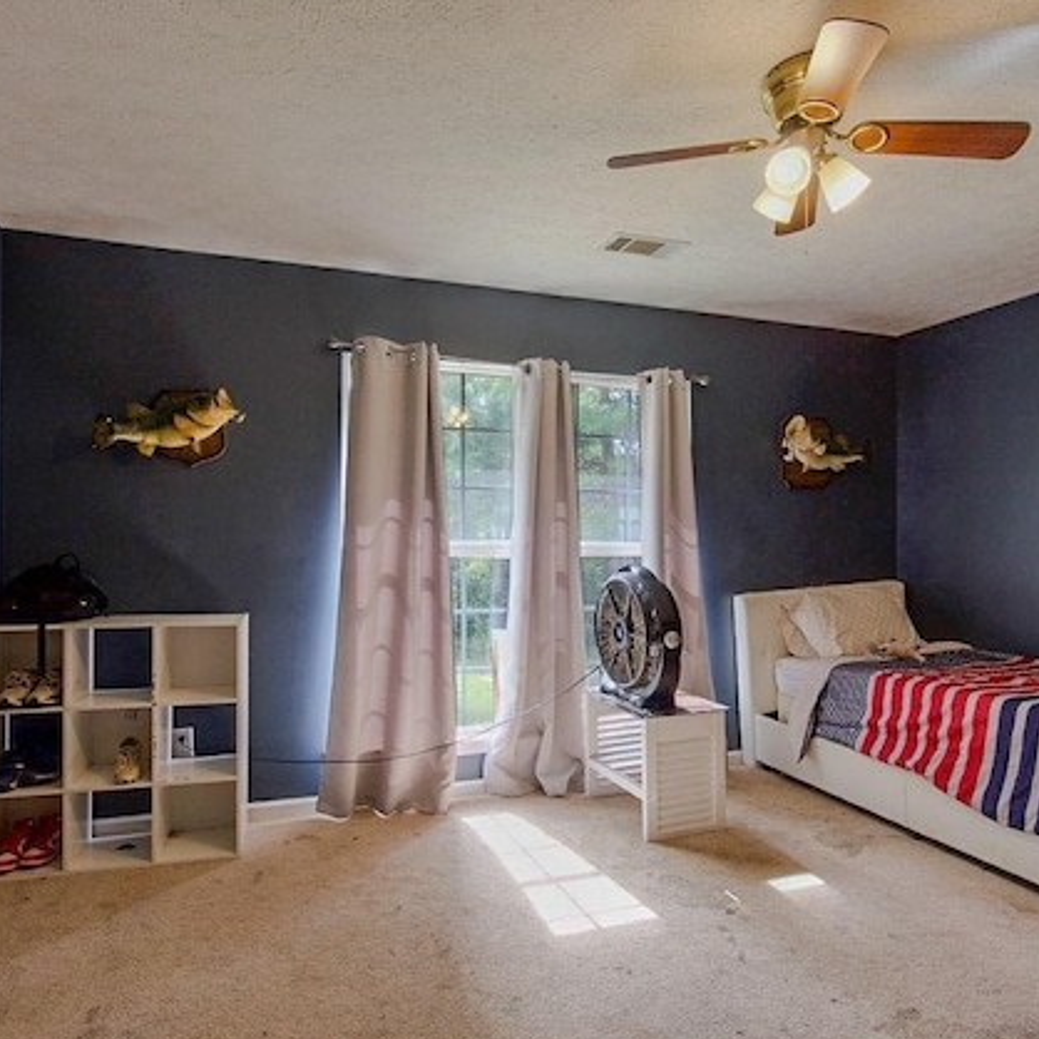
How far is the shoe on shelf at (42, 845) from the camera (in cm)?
275.2
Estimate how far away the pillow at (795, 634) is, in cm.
398.0
